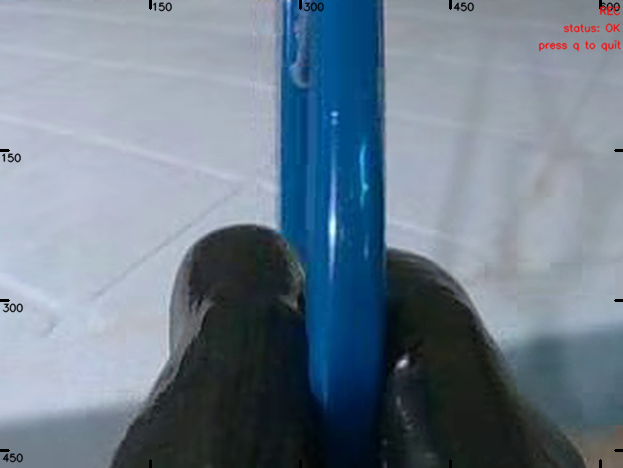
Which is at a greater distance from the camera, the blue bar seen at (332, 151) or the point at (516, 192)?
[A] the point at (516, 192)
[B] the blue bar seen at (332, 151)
A

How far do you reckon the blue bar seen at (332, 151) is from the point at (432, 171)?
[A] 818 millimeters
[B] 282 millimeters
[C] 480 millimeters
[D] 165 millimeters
B

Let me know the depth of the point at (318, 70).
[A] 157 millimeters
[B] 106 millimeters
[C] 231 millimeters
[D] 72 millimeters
D

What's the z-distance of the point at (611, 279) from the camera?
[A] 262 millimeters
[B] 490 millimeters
A

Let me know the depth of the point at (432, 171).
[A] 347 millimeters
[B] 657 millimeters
A

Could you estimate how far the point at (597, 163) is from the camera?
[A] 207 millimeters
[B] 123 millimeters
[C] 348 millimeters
C

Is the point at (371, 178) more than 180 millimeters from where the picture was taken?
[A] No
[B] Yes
A

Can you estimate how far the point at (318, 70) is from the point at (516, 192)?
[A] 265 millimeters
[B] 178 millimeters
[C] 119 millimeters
A

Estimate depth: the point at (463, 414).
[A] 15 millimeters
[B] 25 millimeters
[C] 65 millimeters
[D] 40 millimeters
C

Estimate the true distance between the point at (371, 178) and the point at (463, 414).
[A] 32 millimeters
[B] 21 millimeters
B

